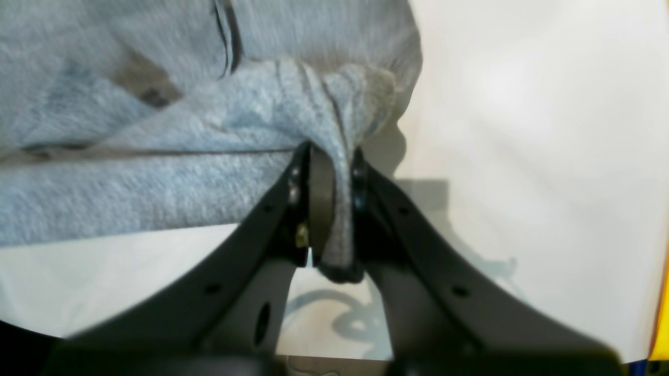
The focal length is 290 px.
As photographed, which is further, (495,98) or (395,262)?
(495,98)

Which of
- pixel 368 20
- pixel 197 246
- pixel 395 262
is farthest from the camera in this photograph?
pixel 197 246

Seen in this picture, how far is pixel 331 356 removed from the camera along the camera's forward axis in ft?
0.941

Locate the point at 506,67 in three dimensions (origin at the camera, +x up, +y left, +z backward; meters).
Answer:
(0.087, -0.123, -0.205)

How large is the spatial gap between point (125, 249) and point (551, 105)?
39.6 centimetres

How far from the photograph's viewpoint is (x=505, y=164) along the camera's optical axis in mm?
220

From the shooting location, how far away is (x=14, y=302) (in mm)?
326

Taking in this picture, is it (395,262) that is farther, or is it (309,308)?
(309,308)

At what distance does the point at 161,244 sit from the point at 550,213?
13.54 inches

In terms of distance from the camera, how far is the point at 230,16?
0.667 ft

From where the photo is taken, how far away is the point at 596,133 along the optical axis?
206 millimetres

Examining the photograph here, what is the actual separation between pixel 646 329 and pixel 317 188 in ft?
1.060

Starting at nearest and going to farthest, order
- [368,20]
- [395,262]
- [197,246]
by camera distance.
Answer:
[395,262]
[368,20]
[197,246]

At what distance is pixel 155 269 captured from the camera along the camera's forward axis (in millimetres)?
287

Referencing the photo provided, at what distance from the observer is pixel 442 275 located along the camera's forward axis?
0.060 m

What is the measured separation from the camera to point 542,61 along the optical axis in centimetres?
20.1

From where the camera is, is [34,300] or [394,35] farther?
[34,300]

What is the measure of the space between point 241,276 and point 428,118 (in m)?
0.198

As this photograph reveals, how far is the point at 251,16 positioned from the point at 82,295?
1.108ft

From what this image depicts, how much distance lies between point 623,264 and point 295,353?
29.8 cm

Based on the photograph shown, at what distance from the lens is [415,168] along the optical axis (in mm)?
231

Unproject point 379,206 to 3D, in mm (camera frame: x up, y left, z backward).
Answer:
(-6, -13, -87)

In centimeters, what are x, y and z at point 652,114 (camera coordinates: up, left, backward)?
(5.2, -22.3, -19.7)
